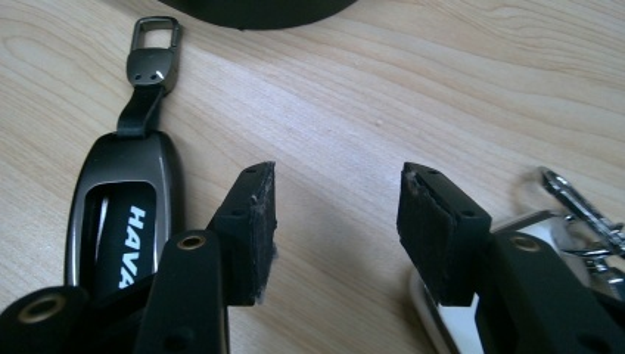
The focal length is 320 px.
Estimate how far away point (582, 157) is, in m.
0.148
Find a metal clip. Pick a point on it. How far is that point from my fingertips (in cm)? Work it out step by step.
Where the fingertips would meet: at (337, 201), depth ≈ 11.2 cm
Metal clip: at (152, 62), depth ≈ 14.2 cm
Forward = object depth - fingertip depth = 14.2 - 11.2 = 3.0 cm
Right of the fingertips ≈ -8.0 cm
Down from the fingertips ≈ -6.0 cm
Distance = √(forward² + right² + down²) = √(3.0² + (-8.0)² + (-6.0)²) = 10.4 cm
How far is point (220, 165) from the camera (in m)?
0.139
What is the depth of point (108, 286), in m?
0.112
